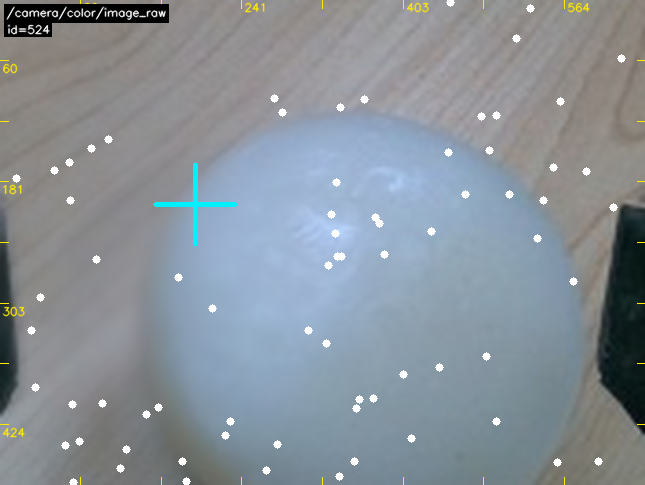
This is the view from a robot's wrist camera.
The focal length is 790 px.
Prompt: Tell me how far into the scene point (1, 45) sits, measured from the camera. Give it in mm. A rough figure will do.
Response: 161

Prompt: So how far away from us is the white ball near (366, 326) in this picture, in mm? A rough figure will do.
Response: 109

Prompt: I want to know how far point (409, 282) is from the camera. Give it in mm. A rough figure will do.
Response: 111

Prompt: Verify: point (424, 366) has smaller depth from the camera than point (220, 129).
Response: yes

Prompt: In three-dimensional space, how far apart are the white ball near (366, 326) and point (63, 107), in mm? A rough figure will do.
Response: 86

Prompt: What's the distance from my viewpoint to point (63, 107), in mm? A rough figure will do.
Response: 157

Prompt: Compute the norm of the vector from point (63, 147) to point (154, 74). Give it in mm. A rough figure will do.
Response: 25

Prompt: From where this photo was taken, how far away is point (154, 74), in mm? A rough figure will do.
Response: 163

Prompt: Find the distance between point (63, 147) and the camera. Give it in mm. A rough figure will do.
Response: 154

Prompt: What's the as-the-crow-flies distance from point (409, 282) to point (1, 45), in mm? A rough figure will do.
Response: 106

